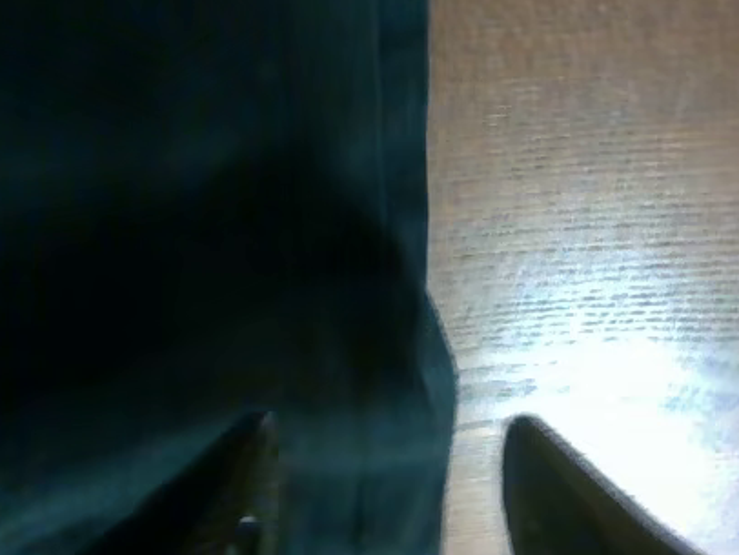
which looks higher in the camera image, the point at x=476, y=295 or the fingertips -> The point at x=476, y=295
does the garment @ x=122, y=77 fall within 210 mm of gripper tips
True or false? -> True
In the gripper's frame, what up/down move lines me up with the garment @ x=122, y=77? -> Up by 46 mm
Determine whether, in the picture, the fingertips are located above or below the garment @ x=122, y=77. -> Below
